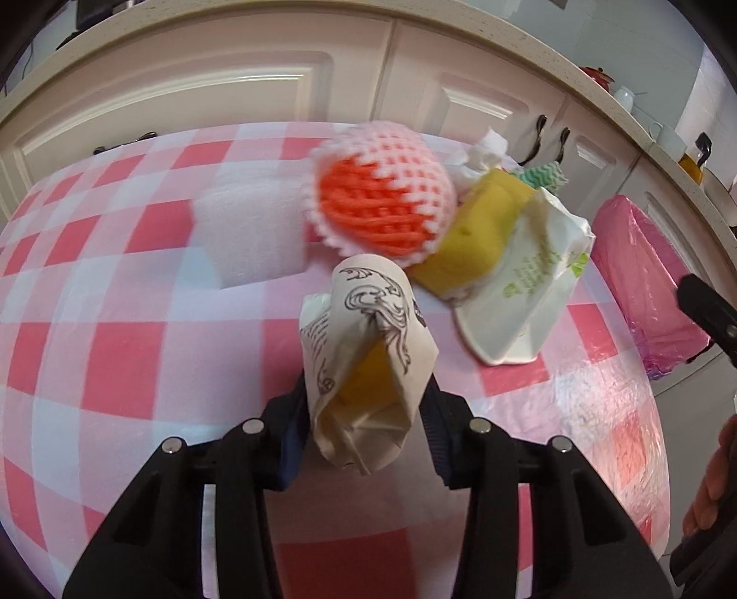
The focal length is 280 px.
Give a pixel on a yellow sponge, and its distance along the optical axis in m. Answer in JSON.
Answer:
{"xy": [474, 239], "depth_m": 0.116}

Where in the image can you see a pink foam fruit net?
(382, 202)

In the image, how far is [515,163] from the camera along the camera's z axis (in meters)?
0.355

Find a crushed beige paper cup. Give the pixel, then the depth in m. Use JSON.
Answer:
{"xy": [369, 355], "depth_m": 0.078}

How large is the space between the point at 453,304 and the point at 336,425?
0.107m

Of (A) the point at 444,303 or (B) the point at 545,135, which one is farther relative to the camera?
(B) the point at 545,135

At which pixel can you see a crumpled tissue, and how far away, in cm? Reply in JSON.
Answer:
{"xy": [483, 152], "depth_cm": 19.0}

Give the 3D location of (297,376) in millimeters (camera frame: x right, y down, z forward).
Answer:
(-33, 35, 128)

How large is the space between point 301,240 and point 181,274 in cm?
8.2

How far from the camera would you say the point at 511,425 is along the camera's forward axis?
132 mm

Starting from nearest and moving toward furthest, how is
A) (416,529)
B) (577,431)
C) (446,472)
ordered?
(446,472)
(416,529)
(577,431)

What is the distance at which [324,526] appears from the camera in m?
0.092

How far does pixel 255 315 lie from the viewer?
14.1cm

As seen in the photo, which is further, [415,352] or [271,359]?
[271,359]

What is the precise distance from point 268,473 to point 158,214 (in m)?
0.207

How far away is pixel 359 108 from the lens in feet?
0.996

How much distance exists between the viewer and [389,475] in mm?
110

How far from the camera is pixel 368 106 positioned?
303 millimetres

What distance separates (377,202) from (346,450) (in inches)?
3.96

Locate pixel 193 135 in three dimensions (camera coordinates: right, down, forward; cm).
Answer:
(-20.6, -19.9, 24.6)

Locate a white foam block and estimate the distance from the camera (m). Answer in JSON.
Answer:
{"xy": [248, 231], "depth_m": 0.120}

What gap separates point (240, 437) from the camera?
0.071 meters

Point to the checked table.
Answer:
(114, 350)
